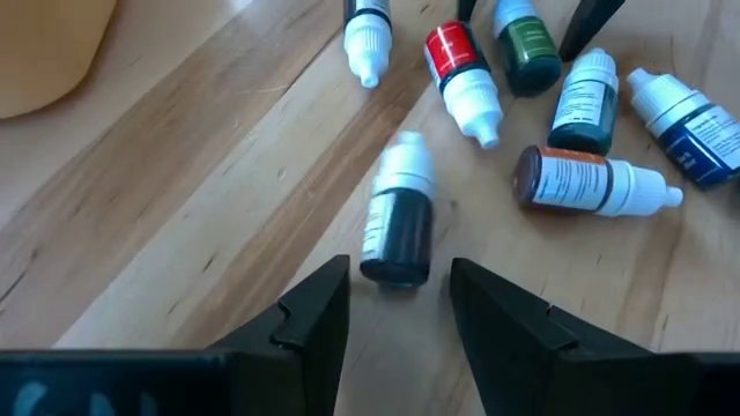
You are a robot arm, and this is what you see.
Question: Along the camera axes (x right, y down, z forward), how far is the dark food coloring bottle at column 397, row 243 from the camera in each direction? Give signed values in inches.
Answer: 0.3, 0.3, 3.9

